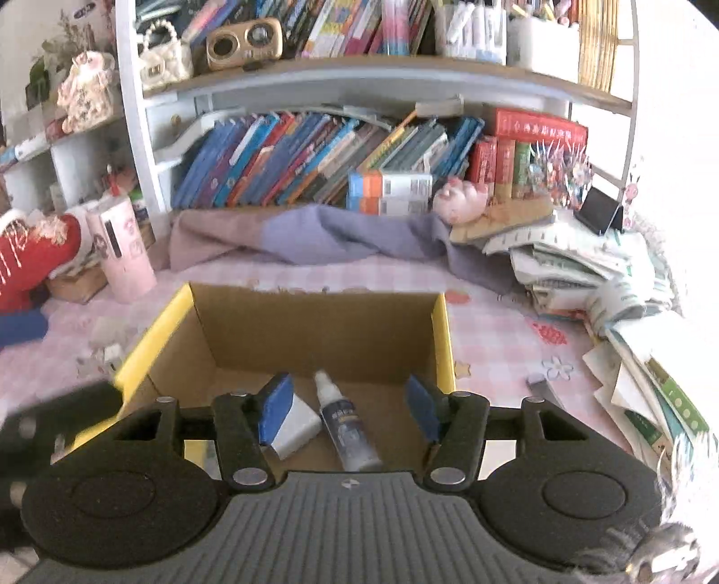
Query: the depth at pixel [233, 86] in millimeters? Answer in a sentence.
Result: It's about 555 mm away.
Query: depth from camera for pixel [297, 62]
(Unit: millimeters) Tell me briefly.
Result: 448 mm or so.
Query: Which is closest to the camera between pixel [454, 360] and pixel [229, 422]? Answer in a sentence.
Result: That would be pixel [229, 422].
Query: Depth estimate for pixel [280, 306], please. (Unit: millimeters) Answer in a sentence.
Result: I'd estimate 296 mm.
